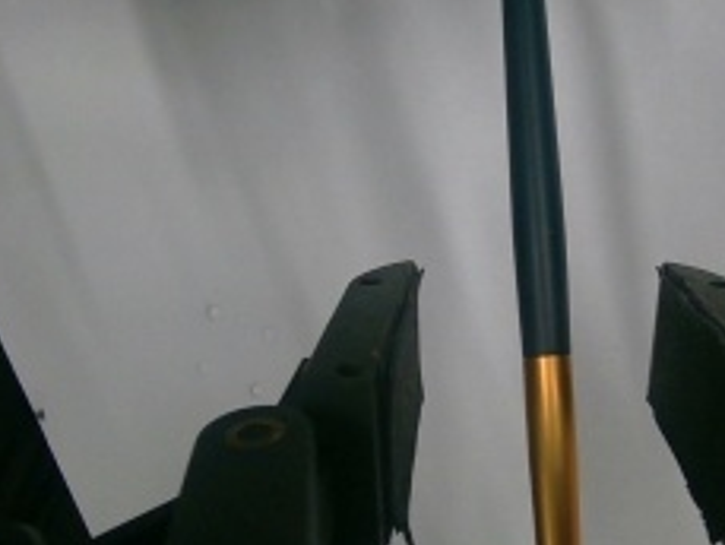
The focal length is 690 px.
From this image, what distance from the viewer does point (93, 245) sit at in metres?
0.19

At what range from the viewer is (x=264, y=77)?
0.17 m

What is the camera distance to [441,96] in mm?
168

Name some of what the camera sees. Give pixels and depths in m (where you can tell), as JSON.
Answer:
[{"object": "gold ferrule", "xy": [549, 473]}, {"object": "paintbrush", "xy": [536, 163], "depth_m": 0.096}]

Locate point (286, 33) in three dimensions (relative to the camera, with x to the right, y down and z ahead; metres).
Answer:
(-0.017, -0.057, 0.173)

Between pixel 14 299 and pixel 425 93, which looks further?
pixel 14 299

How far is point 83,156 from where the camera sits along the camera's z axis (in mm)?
185

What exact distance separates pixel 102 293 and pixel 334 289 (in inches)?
2.30

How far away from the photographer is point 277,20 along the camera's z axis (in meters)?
0.17

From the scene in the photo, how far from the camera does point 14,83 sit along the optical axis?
7.34 inches

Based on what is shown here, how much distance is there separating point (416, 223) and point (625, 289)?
0.178ft

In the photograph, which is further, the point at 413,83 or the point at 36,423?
the point at 36,423

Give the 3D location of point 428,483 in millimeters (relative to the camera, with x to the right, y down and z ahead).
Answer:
(17, 54, 174)

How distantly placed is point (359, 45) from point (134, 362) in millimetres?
97

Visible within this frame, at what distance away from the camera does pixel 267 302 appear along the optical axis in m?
0.18

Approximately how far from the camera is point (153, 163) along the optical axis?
0.18m

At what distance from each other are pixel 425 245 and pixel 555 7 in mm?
65
